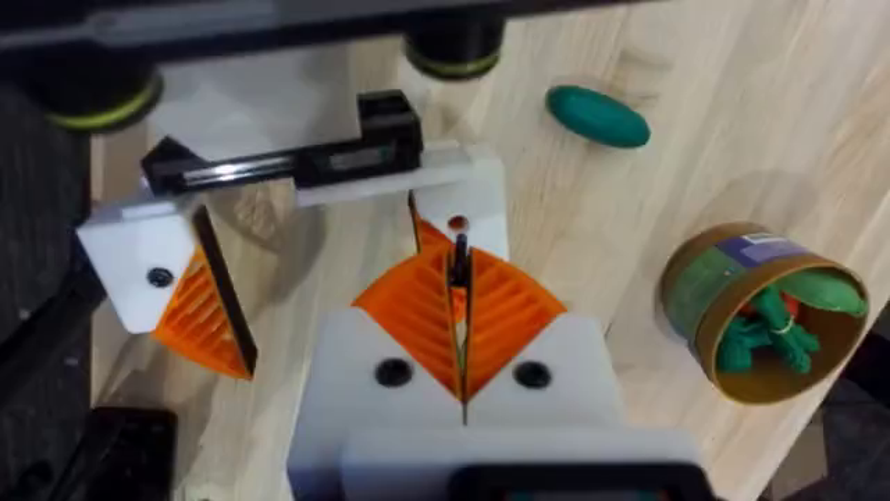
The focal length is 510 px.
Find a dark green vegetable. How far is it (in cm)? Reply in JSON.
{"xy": [598, 114], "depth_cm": 38.1}
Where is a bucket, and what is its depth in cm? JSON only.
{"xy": [758, 313], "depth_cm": 44.4}
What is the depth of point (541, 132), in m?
0.407
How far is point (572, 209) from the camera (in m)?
0.440
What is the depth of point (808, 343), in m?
0.440
